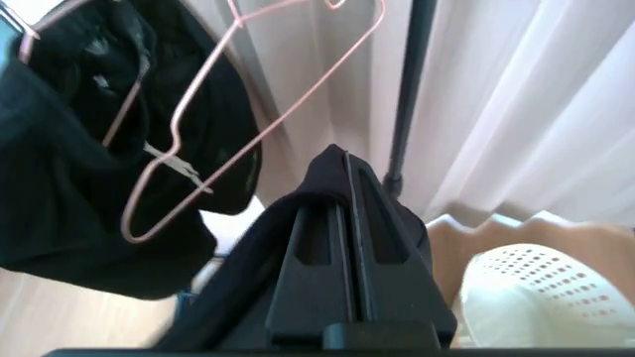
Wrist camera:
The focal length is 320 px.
(1) Estimate how far from the lens point (48, 317) is.
Solution: 133.6 cm
(2) How far into the scene is point (509, 147), counting from the camera?
Solution: 82.1 cm
(3) Looking at this photo, what's the depth of point (271, 168)?
Solution: 100.9 cm
(4) How far is point (71, 326) beyond point (436, 110) as seen from the camera?
Solution: 54.9 cm
(5) Looking at this photo, what's the depth of point (299, 156)?
Solution: 89.0 cm
